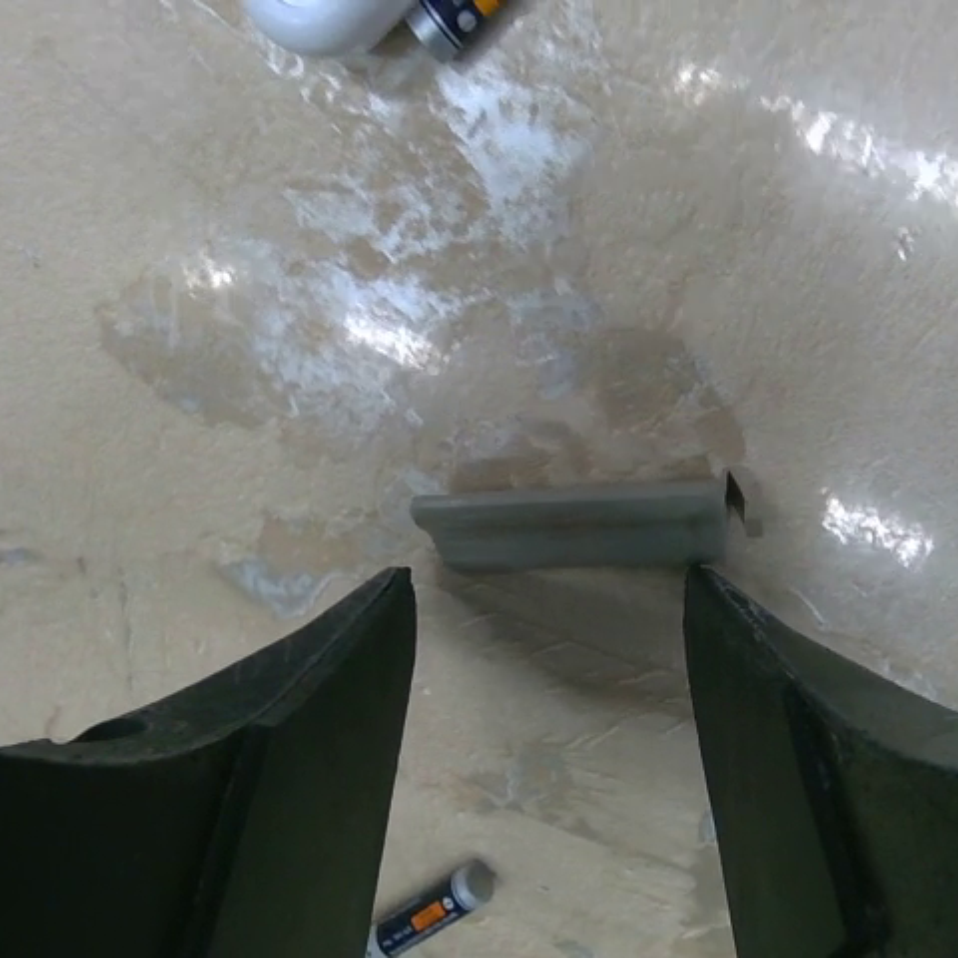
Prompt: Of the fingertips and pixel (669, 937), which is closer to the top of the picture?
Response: The fingertips are closer to the top edge than pixel (669, 937).

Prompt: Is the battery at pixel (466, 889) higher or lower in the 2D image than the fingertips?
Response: The battery at pixel (466, 889) is lower in the 2D image.

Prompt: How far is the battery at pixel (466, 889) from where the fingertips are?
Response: I'd put it at 8.3 centimeters.

